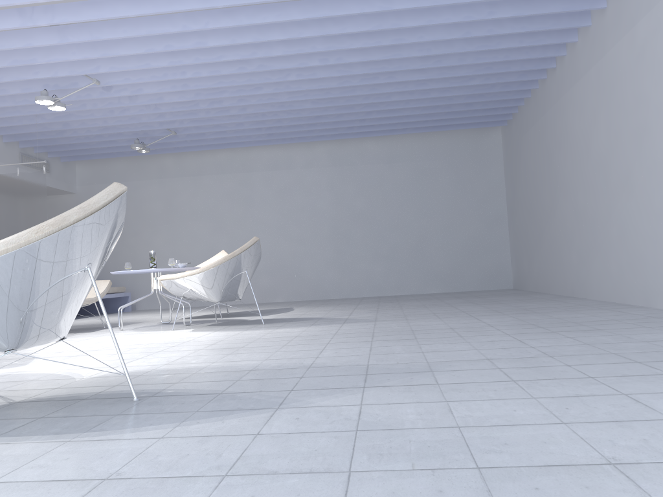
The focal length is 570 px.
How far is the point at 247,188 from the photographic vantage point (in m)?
9.35

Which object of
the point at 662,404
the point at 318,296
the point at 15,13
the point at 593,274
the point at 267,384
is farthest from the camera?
the point at 318,296

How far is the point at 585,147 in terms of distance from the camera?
5.42m

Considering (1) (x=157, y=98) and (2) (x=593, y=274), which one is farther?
(1) (x=157, y=98)

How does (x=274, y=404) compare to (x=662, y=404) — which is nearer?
(x=662, y=404)

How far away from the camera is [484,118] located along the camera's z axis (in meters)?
8.26

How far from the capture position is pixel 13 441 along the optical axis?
152 centimetres

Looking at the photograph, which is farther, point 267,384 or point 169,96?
point 169,96

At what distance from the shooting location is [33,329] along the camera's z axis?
185cm

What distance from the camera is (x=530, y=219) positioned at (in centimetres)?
759

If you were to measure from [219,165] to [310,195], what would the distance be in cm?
158

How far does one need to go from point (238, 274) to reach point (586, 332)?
2850 millimetres

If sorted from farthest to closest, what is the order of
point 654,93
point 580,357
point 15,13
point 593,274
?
1. point 593,274
2. point 15,13
3. point 654,93
4. point 580,357

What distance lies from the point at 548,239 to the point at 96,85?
531 centimetres

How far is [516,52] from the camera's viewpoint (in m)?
5.83

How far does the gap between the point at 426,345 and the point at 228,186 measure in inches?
274

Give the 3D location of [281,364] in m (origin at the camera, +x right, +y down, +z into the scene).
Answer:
(-0.22, 0.52, 2.60)

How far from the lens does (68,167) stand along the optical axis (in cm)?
941

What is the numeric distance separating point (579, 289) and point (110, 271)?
23.6 feet

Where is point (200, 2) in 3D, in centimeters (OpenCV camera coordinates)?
(-99, -186, 433)

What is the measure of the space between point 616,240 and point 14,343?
459 centimetres

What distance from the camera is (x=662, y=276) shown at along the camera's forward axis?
161 inches

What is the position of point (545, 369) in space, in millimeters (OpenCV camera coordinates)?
(778, 439, 2088)
